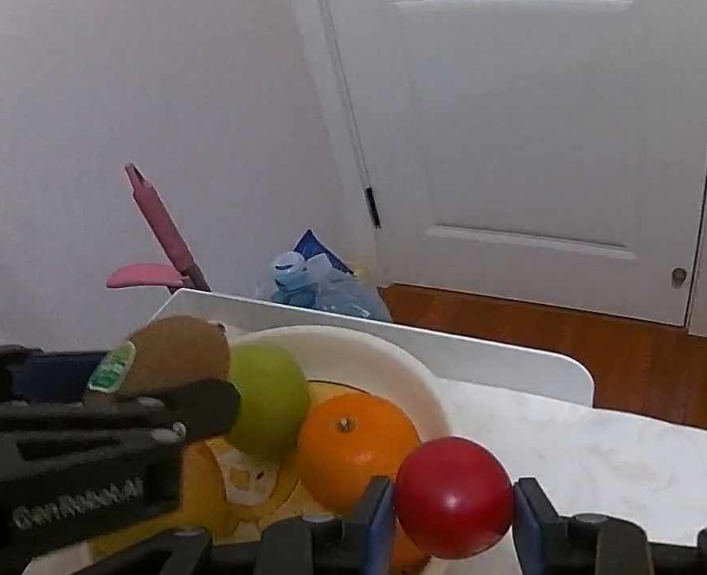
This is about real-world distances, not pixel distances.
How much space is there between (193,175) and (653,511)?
93.5cm

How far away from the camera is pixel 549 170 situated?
1.16m

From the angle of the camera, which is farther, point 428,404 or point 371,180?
point 371,180

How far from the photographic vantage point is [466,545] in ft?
0.40

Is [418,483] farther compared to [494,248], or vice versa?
[494,248]

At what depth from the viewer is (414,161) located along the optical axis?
4.290ft

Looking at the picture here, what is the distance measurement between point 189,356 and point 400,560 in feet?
0.38

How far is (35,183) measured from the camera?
2.434 ft

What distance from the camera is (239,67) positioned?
3.492 ft

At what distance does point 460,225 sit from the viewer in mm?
1370

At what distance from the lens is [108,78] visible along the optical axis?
81.9 cm

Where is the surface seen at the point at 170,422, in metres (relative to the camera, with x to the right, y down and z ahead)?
(-0.047, 0.033, 0.146)

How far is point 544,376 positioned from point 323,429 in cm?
11.3

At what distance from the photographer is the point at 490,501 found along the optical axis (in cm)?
12.4

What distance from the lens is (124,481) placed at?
11.7cm

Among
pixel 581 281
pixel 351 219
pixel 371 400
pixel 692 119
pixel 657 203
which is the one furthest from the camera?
pixel 351 219

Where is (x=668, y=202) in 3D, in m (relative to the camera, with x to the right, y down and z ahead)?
(0.615, -0.183, 1.068)

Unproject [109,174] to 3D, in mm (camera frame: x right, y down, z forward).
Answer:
(-375, -177, 856)

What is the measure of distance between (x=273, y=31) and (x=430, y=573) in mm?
1118

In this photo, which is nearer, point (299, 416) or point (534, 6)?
point (299, 416)

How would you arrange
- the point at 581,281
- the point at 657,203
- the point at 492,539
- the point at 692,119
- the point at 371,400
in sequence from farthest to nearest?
the point at 581,281, the point at 657,203, the point at 692,119, the point at 371,400, the point at 492,539

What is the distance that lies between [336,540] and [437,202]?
1.29 metres

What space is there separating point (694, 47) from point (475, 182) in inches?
21.88
